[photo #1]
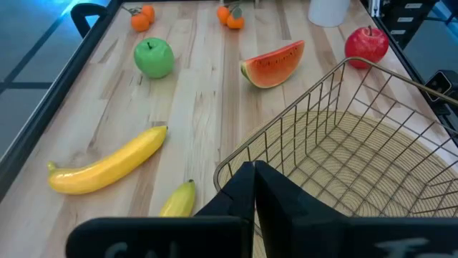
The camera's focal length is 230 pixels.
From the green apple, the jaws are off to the right as seen in the photo.
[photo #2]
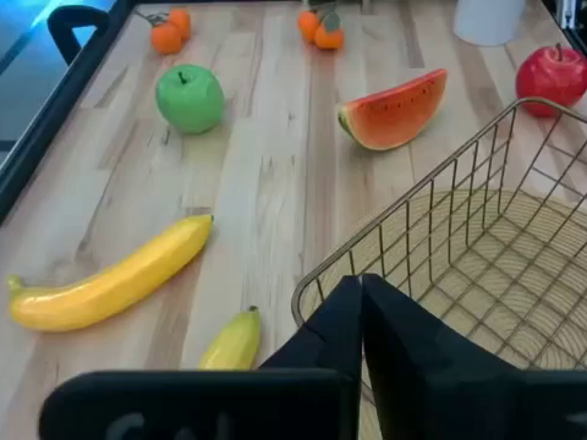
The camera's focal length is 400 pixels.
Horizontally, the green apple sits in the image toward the left.
